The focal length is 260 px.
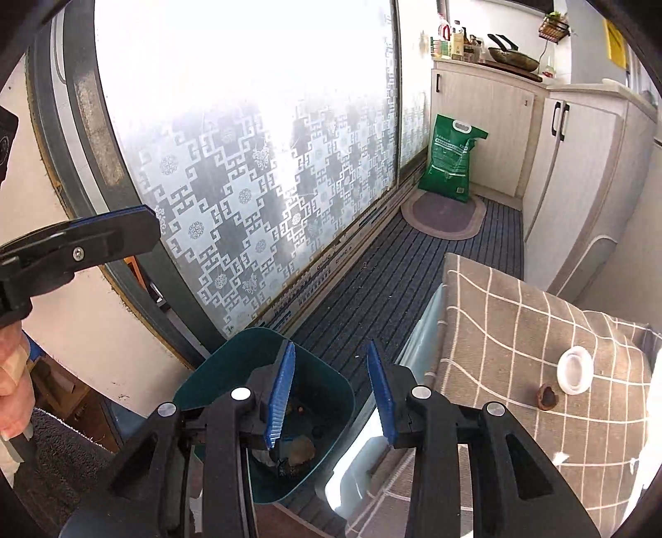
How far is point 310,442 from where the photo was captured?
0.472 meters

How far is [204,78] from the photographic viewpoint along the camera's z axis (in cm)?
24.4

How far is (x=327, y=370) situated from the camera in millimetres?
339

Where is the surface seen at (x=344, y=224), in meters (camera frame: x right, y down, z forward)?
(0.041, -0.168, 0.765)

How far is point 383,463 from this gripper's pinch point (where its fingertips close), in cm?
7.0

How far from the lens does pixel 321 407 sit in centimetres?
48.8

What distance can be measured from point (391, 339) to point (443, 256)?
405 millimetres

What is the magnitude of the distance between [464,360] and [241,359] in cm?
36.0

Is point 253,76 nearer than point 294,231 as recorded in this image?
Yes

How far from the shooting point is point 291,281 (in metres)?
0.649

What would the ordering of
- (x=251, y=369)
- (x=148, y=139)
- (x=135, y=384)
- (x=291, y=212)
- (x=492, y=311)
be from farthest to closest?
(x=291, y=212), (x=251, y=369), (x=135, y=384), (x=148, y=139), (x=492, y=311)

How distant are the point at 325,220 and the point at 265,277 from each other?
231mm

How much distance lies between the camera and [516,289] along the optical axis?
6.99 inches

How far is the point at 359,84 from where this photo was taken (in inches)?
21.15

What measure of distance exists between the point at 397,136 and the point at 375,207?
1.010 feet

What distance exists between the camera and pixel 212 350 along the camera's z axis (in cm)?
47.6

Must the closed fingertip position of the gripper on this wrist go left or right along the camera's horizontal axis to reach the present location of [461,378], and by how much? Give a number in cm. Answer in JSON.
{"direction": "right", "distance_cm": 7.6}

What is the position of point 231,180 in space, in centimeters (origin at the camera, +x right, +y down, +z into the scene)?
(-16.4, -16.5, 37.9)

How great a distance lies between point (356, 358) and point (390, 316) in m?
0.165

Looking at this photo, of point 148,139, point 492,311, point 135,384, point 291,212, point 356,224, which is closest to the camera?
point 492,311

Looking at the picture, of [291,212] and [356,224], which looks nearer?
[291,212]

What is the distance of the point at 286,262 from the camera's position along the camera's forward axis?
23.67 inches

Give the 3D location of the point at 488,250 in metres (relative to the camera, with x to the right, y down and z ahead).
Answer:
(0.633, -0.112, 0.870)

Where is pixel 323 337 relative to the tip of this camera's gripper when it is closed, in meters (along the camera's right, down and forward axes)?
(-0.020, 0.125, 0.563)

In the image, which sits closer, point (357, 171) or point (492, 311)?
point (492, 311)

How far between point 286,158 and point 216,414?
0.489m

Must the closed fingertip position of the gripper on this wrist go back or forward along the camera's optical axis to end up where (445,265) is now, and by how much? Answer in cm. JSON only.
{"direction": "forward", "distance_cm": 6.9}
